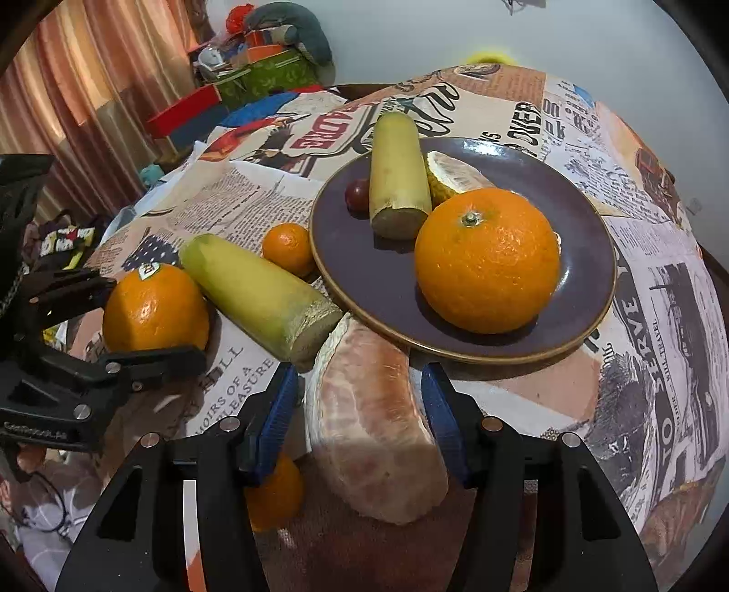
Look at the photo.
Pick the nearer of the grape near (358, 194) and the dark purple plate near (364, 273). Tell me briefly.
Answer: It's the dark purple plate.
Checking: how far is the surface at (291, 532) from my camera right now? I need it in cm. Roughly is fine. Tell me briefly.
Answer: Its depth is about 8 cm.
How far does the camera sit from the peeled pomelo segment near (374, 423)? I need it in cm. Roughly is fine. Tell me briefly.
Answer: Somewhere near 9 cm.
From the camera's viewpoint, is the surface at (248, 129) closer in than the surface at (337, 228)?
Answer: No
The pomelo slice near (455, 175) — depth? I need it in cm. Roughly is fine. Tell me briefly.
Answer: Maybe 16 cm.
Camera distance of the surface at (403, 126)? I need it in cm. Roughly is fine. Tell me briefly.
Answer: It's roughly 17 cm from the lens.
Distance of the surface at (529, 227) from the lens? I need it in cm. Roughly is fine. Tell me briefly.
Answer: Around 9 cm.
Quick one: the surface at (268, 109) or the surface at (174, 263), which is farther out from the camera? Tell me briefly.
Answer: I think the surface at (268, 109).
